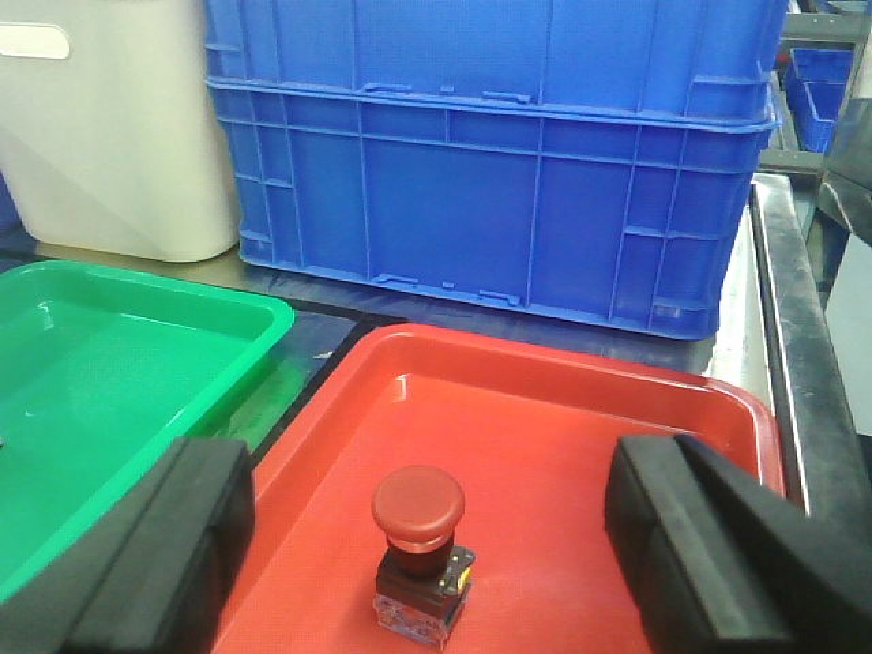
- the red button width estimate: 36 mm
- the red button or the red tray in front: the red button
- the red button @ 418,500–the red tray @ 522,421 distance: 166 mm
